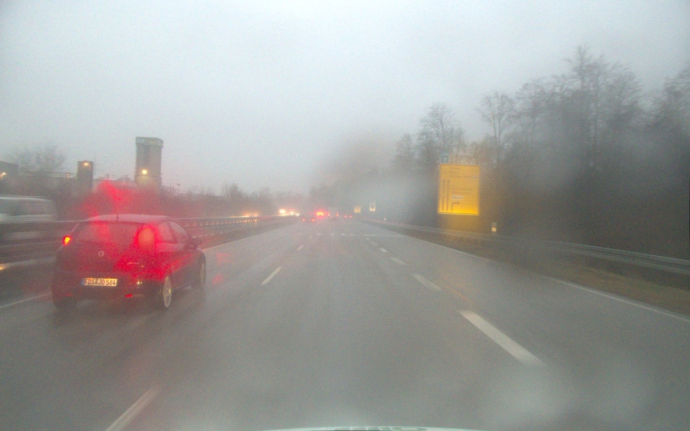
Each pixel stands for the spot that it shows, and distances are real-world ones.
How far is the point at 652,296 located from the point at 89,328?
34.9ft

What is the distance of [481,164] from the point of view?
1667 inches

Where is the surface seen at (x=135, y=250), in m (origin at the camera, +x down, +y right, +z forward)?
(0.47, -2.71, 7.32)

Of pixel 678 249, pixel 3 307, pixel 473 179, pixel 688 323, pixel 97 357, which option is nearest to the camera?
pixel 97 357

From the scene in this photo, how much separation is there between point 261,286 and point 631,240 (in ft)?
71.2

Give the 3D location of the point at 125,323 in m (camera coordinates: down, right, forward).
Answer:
(1.33, -2.82, 7.27)

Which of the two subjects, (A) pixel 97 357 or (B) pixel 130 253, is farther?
(B) pixel 130 253

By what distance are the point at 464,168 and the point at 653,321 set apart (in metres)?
34.2

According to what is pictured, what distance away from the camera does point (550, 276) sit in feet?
50.1

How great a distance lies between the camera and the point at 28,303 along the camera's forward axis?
6.92 metres

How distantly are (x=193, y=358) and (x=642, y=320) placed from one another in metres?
6.78

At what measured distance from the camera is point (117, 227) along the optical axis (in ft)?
24.3

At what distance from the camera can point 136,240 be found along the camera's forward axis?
7335 millimetres

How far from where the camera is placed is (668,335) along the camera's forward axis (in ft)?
25.2

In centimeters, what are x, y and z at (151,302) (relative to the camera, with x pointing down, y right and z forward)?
(109, -253, 737)

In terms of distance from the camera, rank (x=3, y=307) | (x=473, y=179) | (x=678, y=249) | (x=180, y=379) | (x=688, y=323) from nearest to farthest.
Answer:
(x=180, y=379) → (x=3, y=307) → (x=688, y=323) → (x=678, y=249) → (x=473, y=179)

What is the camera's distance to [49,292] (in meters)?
6.97

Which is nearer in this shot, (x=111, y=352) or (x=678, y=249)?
(x=111, y=352)

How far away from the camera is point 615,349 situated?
6.86 m

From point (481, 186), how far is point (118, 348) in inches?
1480

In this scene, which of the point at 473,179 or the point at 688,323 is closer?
the point at 688,323

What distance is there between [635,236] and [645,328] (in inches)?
889

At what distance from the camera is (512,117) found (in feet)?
136
